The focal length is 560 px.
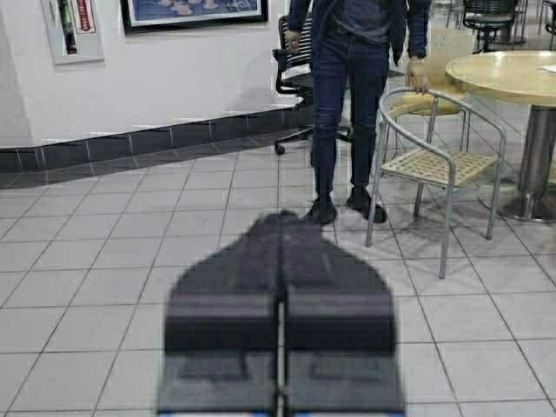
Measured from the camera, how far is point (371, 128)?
2495 mm

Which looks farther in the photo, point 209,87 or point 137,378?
point 209,87

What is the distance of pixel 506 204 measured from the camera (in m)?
2.64

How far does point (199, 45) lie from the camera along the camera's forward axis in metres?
3.31

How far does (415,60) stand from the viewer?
234.2 cm

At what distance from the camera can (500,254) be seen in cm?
227.8

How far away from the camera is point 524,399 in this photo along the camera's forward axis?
1.59 m

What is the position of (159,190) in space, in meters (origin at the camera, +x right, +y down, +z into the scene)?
(-0.754, -0.029, 2.983)

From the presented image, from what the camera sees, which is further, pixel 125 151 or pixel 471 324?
pixel 125 151

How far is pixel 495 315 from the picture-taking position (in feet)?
6.34

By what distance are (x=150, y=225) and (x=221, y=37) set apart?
1.31 metres

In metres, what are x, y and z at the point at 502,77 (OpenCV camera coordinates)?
(0.886, -0.523, 2.465)

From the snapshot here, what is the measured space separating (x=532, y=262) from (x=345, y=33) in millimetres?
1179

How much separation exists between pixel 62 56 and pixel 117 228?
3.667ft

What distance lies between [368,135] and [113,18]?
162.4 cm

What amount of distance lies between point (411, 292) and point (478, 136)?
1.80 meters

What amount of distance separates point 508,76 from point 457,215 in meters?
0.66

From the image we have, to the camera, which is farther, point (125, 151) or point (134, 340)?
point (125, 151)

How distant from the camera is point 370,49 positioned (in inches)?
89.64

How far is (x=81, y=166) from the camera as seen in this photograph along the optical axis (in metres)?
3.33

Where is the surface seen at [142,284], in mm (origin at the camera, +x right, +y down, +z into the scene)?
(-620, 347, 2197)
